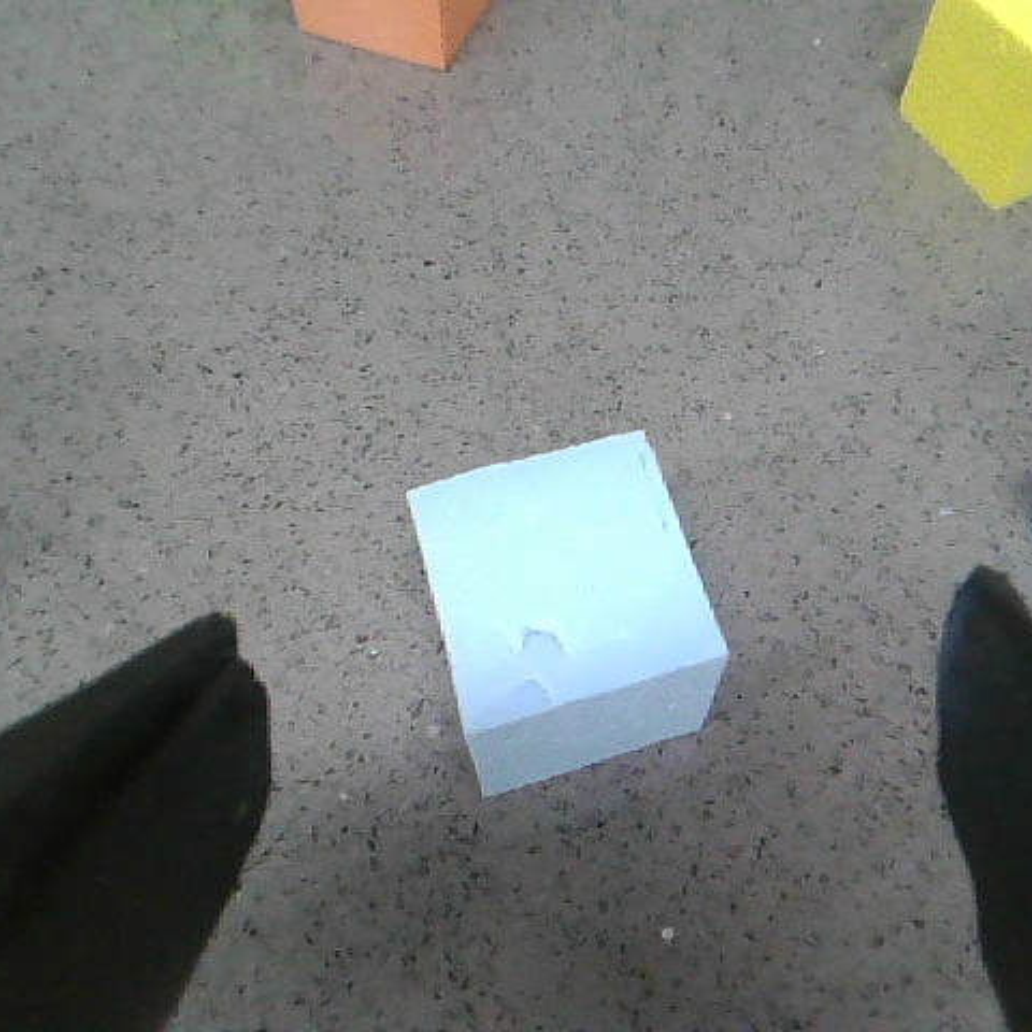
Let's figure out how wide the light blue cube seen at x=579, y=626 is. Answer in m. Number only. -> 0.058
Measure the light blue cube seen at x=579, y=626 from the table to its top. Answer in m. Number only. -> 0.059
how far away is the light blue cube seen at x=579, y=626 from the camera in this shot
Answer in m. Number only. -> 0.232
